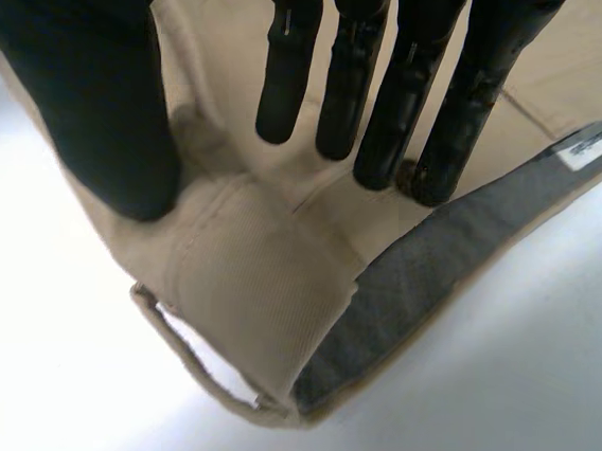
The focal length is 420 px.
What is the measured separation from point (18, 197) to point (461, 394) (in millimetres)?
224

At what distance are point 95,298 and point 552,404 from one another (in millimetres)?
194

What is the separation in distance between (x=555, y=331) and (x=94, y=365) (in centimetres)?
19.4

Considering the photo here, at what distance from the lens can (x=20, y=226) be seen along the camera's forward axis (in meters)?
0.20

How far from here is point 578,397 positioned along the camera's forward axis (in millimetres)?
166

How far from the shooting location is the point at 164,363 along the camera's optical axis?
0.17 meters

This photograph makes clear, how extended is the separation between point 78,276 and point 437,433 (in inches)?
6.49

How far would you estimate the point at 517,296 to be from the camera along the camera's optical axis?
7.23 inches

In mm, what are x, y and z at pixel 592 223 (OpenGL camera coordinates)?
(139, 1, -200)

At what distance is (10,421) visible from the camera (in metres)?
0.17

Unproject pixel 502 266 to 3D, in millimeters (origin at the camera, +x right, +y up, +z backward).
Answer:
(91, -18, -189)

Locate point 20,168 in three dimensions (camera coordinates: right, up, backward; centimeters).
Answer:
(-14.6, 3.0, -21.2)

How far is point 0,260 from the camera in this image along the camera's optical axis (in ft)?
0.63

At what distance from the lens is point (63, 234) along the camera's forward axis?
0.20 m

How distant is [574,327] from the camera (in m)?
0.18

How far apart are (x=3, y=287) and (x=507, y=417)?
0.22 meters

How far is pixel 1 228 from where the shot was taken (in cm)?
19.8
